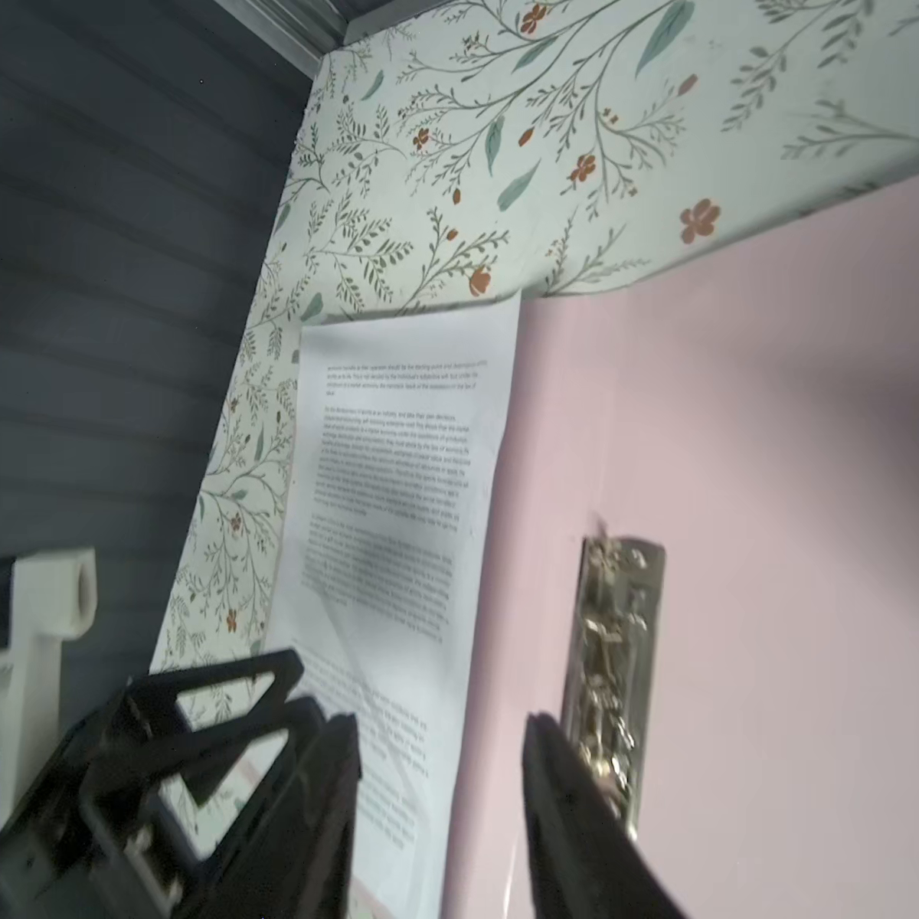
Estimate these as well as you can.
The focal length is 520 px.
Prompt: Using the usual image convention with the origin at the top-left corner, which has a smaller row index: the pale pink folder or the metal clip?
Response: the pale pink folder

Prompt: In the picture, if the metal clip slid a little to the left, would the sideways gap between the metal clip and the pale pink folder widen?
Response: yes

Prompt: If a vertical crop line were drawn between the metal clip and the pale pink folder, which side, right or left, should you keep to retain the metal clip?
Response: left

